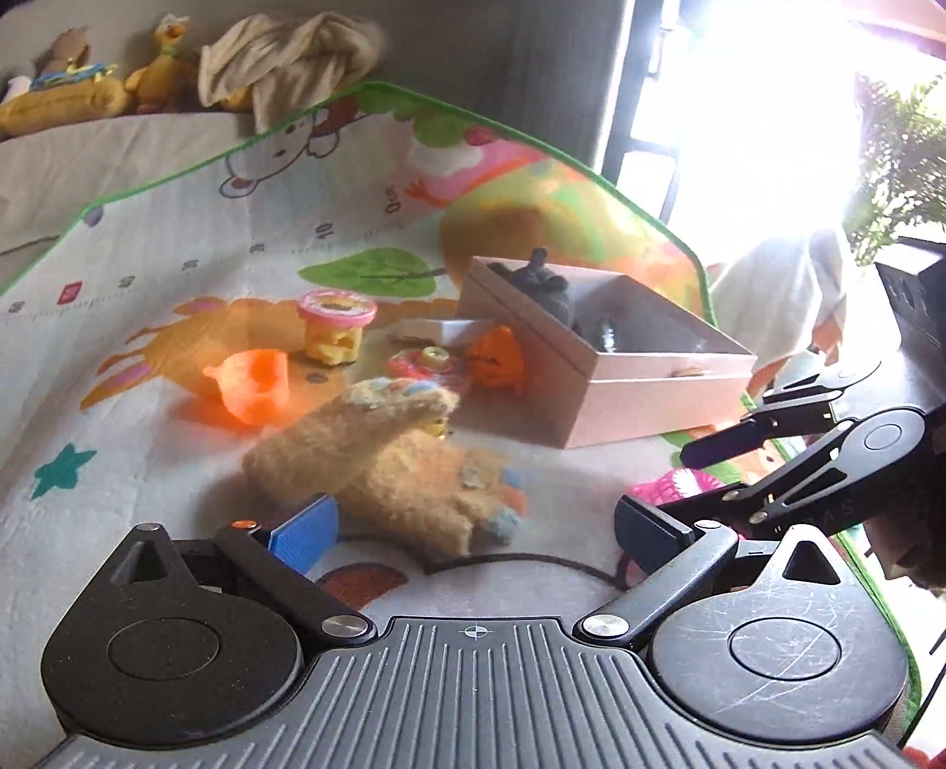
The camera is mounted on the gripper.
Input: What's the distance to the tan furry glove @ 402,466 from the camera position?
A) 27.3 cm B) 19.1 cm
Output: B
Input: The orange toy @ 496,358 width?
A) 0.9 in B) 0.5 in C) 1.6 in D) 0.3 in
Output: C
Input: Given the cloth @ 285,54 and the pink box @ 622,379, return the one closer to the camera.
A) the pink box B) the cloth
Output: A
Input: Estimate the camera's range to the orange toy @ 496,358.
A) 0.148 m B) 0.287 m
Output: B
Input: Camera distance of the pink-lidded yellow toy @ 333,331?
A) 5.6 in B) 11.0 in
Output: B
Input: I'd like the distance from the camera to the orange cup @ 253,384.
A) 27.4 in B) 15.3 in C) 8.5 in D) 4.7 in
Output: C
